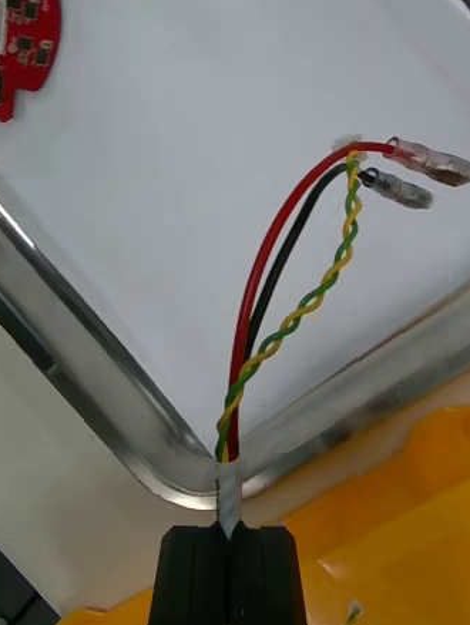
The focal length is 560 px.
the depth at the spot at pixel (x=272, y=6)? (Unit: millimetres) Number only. 220
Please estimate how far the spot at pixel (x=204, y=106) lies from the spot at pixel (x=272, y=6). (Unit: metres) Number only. 0.049
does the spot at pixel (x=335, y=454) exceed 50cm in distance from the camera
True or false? False
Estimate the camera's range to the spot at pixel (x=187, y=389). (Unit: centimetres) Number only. 28.4
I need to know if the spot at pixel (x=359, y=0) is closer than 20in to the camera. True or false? True
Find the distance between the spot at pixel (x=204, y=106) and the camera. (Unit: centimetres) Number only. 23.7
